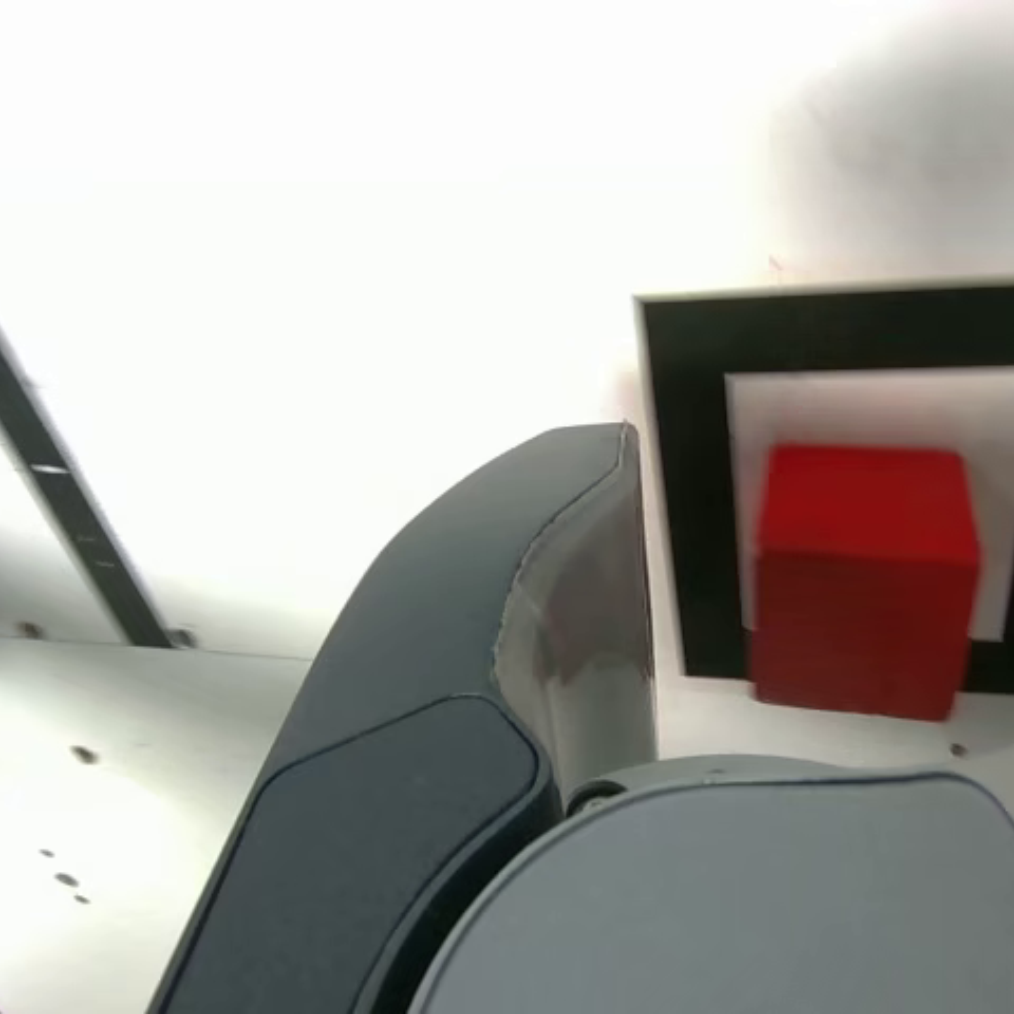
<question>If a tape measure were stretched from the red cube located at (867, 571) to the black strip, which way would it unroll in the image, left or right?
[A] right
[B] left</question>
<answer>B</answer>
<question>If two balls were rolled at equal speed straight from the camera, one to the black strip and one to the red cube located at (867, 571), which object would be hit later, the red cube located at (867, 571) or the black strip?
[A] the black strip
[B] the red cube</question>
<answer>A</answer>
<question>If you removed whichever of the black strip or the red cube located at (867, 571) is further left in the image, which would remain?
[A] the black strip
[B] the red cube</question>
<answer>B</answer>
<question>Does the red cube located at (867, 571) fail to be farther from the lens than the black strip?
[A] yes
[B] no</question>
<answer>A</answer>
